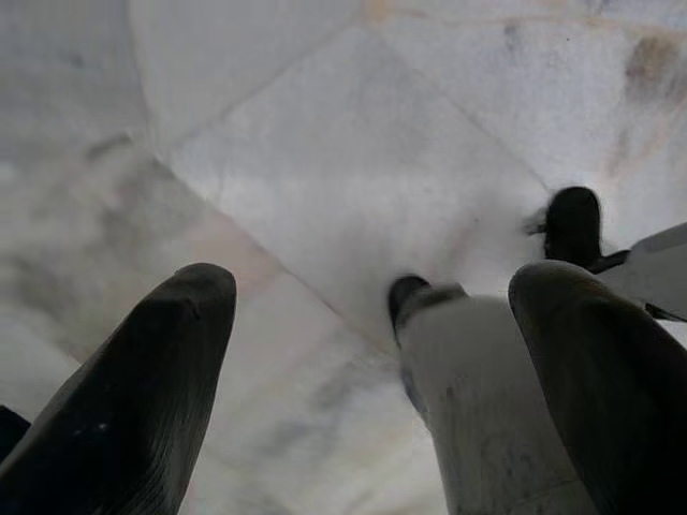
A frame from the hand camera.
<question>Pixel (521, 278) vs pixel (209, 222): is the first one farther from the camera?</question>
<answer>no</answer>
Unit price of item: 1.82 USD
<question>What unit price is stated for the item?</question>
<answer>The stated unit price is 1.82 USD.</answer>
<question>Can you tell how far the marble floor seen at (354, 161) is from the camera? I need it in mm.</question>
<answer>around 590mm</answer>
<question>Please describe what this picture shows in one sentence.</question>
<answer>The picture shows a downward view of a pale, stone-like tiled floor, with two dark gripper fingers in the foreground and a person's light-coloured trouser legs and dark shoes on the right.</answer>
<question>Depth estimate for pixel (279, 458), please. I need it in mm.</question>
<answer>around 633mm</answer>
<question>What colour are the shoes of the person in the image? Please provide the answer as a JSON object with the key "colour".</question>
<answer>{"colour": "black"}</answer>
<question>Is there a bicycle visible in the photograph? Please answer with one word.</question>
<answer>No</answer>
